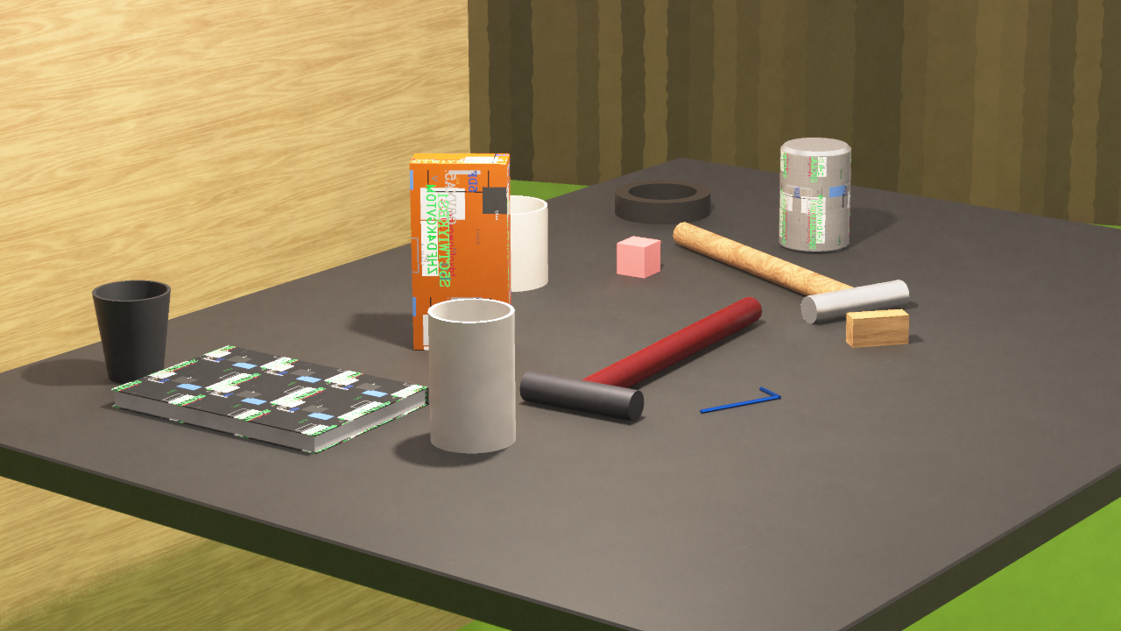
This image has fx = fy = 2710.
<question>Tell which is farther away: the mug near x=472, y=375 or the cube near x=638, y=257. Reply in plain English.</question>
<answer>The cube, by depth.</answer>
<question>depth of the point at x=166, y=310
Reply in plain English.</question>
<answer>It's 2.43 m away.</answer>
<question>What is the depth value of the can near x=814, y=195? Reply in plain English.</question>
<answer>Its depth is about 2.82 m.</answer>
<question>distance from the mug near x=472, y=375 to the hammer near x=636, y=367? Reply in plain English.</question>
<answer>Best guess: 0.22 m.</answer>
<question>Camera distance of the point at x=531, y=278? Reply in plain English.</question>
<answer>Looks like 2.71 m.</answer>
